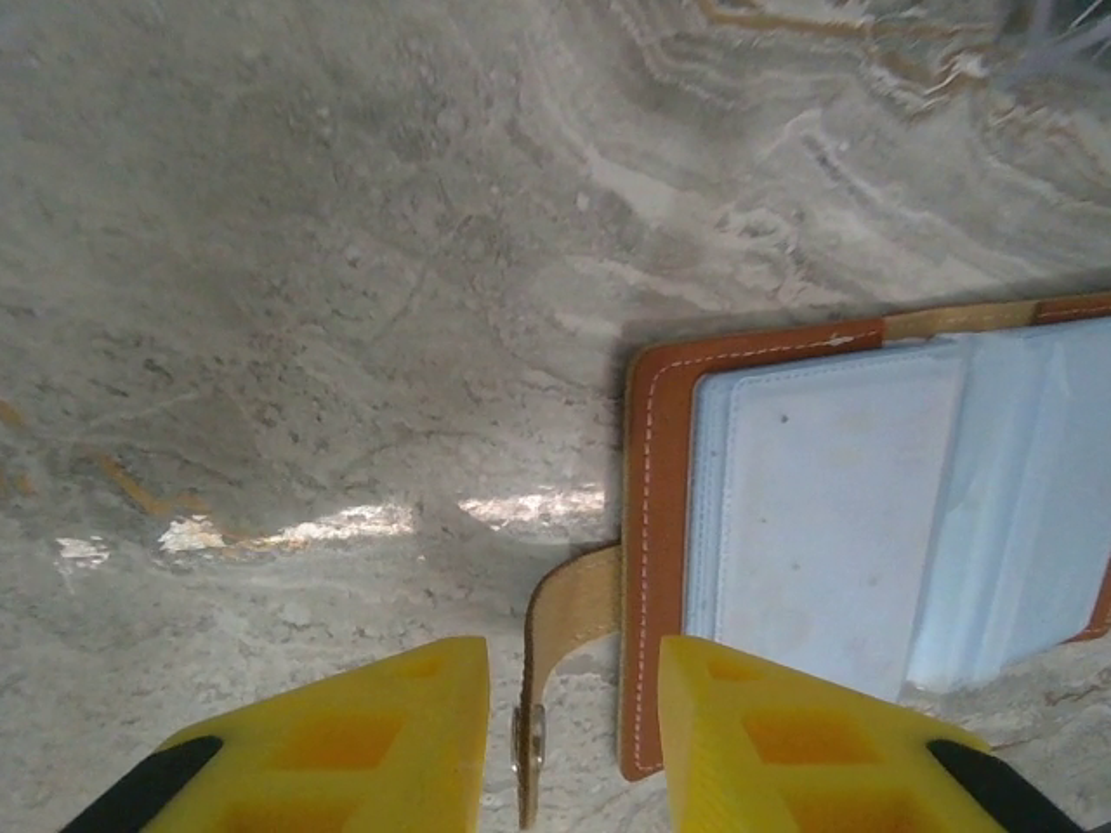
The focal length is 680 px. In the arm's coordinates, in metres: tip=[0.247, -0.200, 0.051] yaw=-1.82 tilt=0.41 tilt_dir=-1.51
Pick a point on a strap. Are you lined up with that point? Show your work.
Strap: pixel (571, 599)
Spot straight below the gripper: (492, 542)
Error right in the image ≈ 0.015 m
Error up in the image ≈ -0.015 m
Image right, in the arm's axes = (cos(yaw), sin(yaw)) = (cos(-1.82), sin(-1.82)) = (-0.247, -0.969)
Image up, in the arm's axes = (-sin(yaw), cos(yaw)) = (0.969, -0.247)
Move = error right × image right + error up × image up = 0.015 × (-0.247, -0.969) + (-0.015) × (0.969, -0.247) = (-0.018, -0.011) m
Target = tip + move = (0.247, -0.200) + (-0.018, -0.011) = (0.229, -0.211) m
Distance to move = √((-0.018)² + (-0.011)²) = 0.021 m
Lined up (within 0.02 m)? 0.021 ≥ 0.02, so no
